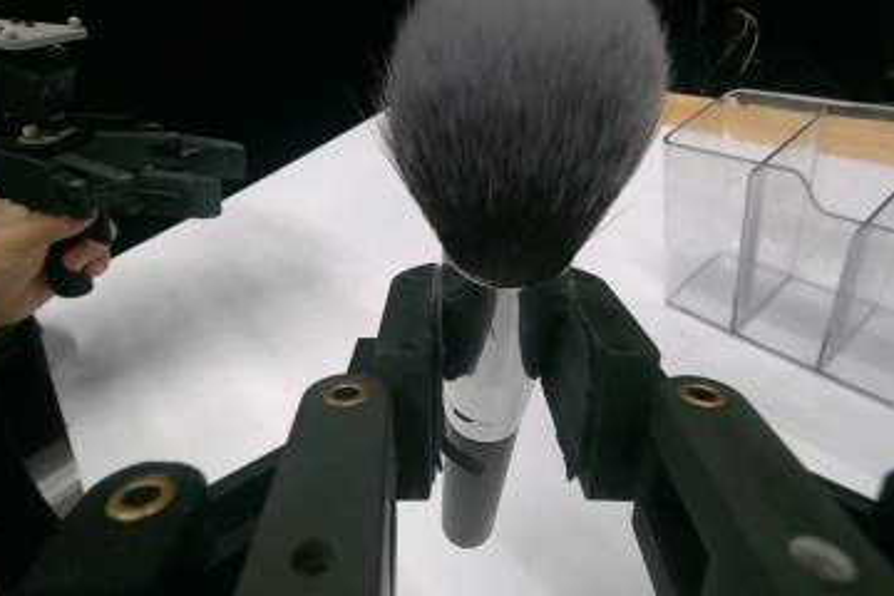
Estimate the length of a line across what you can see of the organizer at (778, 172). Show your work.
Real size ~ 12.1 cm
Edge pixels: (820, 100), (820, 371)
Size in pixels = 371 - 100 = 271 px
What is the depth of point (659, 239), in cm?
35.1
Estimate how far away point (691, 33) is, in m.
1.553
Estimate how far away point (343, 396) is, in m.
0.072
